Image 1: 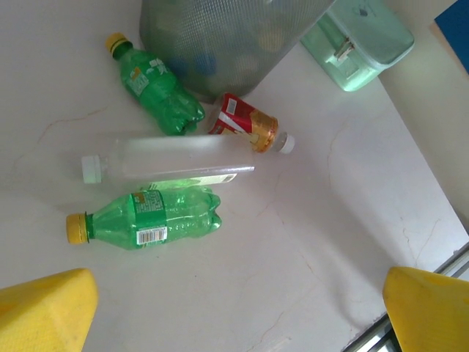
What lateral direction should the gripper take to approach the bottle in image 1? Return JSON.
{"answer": "left"}
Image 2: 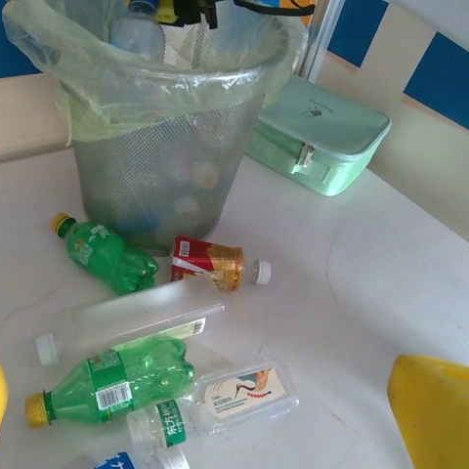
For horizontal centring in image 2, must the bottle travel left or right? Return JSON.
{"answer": "right"}
